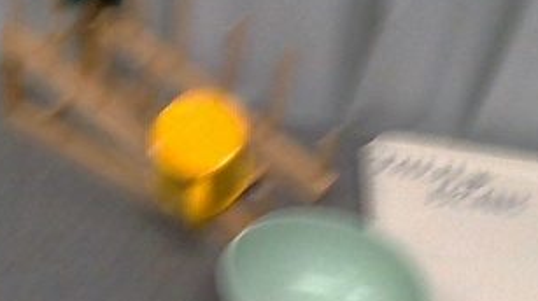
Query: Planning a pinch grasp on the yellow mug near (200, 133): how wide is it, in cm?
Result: 7.2 centimetres
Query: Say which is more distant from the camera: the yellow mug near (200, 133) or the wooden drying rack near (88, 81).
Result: The wooden drying rack
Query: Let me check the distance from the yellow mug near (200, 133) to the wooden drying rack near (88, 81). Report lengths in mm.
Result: 180 millimetres
